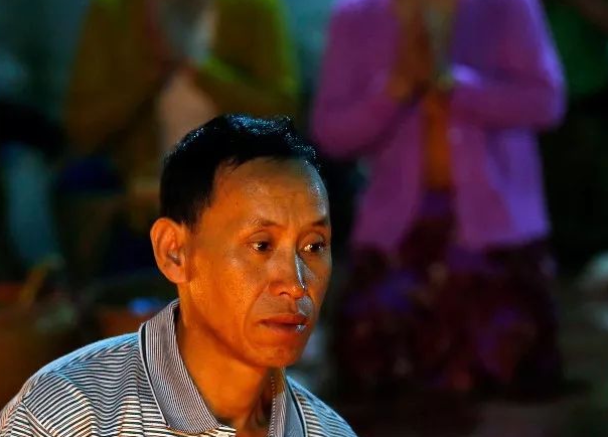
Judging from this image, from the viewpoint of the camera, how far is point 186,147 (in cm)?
270

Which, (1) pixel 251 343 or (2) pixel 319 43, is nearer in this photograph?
(1) pixel 251 343

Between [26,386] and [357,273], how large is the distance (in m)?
3.84

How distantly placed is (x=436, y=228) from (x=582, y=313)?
1076 mm

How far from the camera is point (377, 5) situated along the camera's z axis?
20.9 ft

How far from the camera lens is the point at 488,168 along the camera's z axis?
6.31m

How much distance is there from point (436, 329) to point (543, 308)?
1.05ft

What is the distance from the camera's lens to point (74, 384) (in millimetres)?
2663

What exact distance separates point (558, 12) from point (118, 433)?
586cm

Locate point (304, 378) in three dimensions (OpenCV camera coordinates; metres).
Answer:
(0.00, 0.48, 6.49)

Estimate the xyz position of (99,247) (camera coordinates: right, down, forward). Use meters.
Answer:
(-0.65, 0.09, 6.82)

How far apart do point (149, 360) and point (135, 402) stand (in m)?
0.08

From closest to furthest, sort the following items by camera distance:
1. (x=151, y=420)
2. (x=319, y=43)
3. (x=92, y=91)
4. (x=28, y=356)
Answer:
(x=151, y=420), (x=28, y=356), (x=92, y=91), (x=319, y=43)

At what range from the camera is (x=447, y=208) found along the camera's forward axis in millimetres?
6445

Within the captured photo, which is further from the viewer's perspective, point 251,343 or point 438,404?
point 438,404

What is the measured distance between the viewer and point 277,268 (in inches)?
105

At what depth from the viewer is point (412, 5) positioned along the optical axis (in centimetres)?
633

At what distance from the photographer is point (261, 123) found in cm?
272

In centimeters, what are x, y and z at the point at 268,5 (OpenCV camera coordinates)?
(-11, -67, 682)

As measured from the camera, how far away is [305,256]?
2682 mm

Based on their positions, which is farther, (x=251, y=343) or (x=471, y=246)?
(x=471, y=246)

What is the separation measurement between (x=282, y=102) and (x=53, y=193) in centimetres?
122

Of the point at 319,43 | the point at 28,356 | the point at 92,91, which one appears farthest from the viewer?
the point at 319,43
